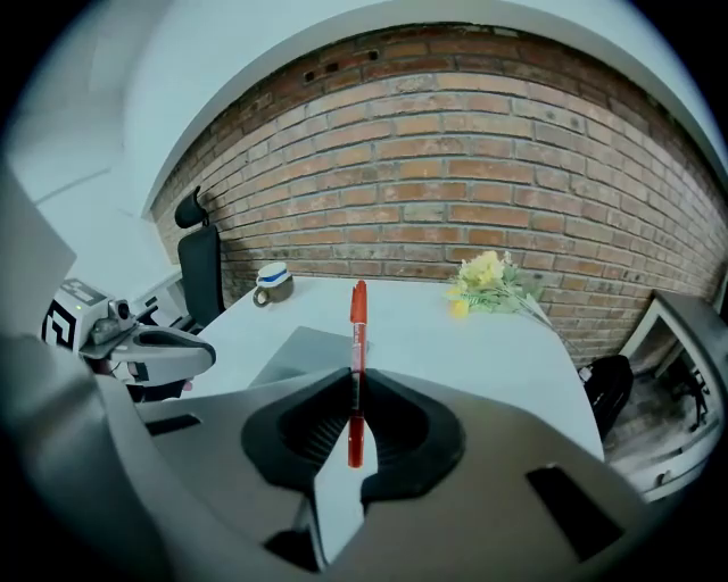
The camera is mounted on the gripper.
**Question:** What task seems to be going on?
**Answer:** picking up or moving a pen

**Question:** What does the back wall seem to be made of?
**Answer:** brick

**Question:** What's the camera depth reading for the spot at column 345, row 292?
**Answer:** roughly 0.437 metres

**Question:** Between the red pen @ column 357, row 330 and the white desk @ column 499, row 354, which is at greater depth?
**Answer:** the white desk

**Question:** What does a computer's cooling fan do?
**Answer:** It moves air to carry heat away from the computer's parts.

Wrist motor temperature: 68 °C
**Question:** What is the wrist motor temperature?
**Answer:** 68 °C

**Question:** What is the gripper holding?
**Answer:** The gripper is holding a red pen.

